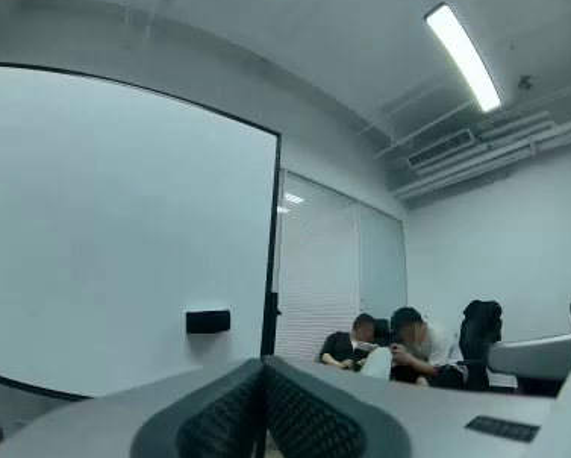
Tell me the distance from the viewpoint to pixel (x=188, y=185).

approx. 598 mm

distance camera pixel (x=344, y=135)

approx. 3050 mm

Between pixel (x=382, y=116) and pixel (x=74, y=304), which is further from where the shot was taken?

pixel (x=382, y=116)

